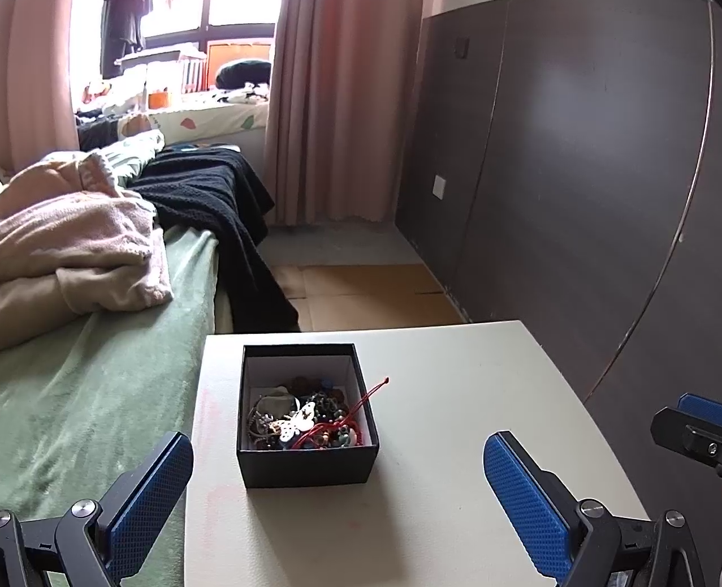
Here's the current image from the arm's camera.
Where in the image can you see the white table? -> (447, 505)
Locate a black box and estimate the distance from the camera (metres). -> (307, 415), 0.26 metres
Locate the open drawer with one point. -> I can't spot any open drawer.
